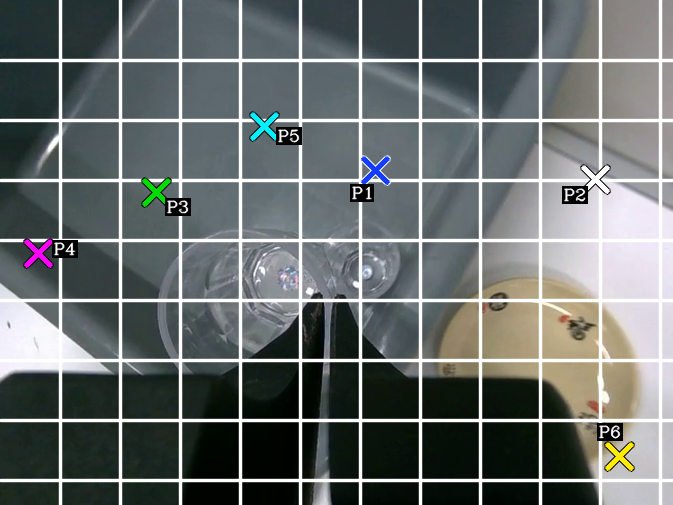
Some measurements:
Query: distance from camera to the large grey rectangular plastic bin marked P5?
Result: 432 millimetres
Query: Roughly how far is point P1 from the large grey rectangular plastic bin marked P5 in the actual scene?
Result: 130 millimetres
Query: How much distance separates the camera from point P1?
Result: 398 millimetres
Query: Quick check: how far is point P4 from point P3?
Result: 134 millimetres
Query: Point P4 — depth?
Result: 333 millimetres
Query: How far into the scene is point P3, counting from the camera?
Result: 440 millimetres
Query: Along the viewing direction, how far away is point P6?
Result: 319 millimetres
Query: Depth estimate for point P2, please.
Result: 366 millimetres
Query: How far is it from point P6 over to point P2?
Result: 229 millimetres
